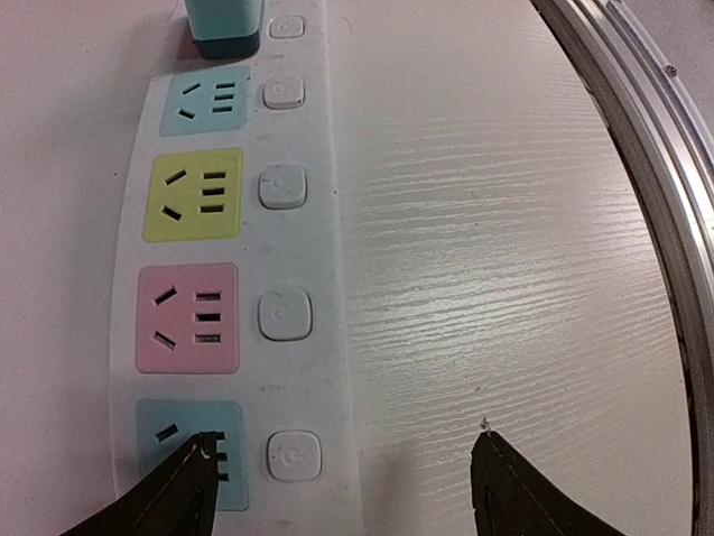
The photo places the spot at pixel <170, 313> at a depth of 11.0 cm.
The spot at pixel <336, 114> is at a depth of 16.8 cm.
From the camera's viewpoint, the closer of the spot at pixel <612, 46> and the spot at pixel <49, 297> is the spot at pixel <49, 297>.
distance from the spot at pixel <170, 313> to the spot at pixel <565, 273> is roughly 16.2 cm
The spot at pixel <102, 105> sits 15.9 cm from the camera.
